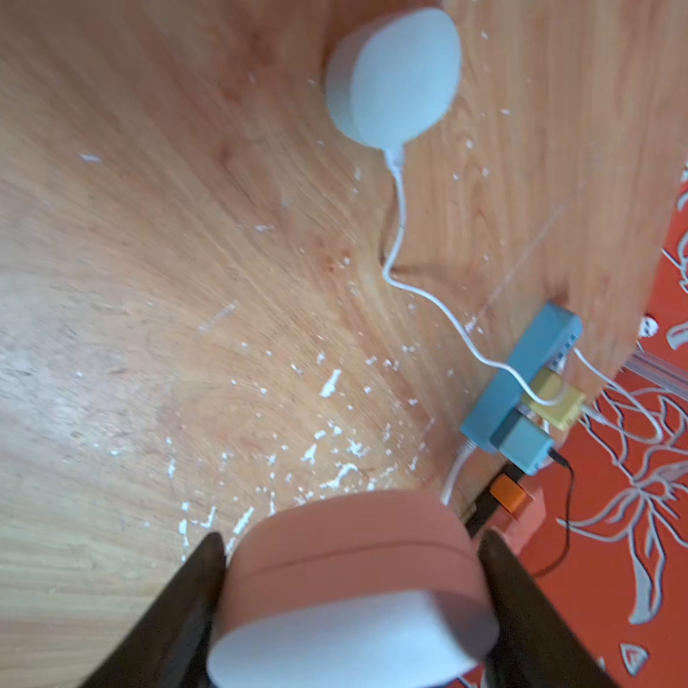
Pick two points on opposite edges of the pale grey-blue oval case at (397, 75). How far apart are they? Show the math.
Physical size: about 5.0 cm
Endpoints: (351, 34), (443, 117)
Size in pixels = sqrt((443 - 351)^2 + (117 - 34)^2) = 124 px
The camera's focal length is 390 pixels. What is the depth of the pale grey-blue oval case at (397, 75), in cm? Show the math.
Distance from the camera = focal length * physical size / size in pixels = 390 * 5.0 / 124 = 15.7 cm
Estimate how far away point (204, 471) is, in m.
0.217
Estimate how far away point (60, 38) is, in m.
0.108
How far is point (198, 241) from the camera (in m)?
0.157
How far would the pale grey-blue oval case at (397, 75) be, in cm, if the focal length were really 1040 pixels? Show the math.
Distance from the camera = focal length * physical size / size in pixels = 1040 * 5.0 / 124 = 41.9 cm
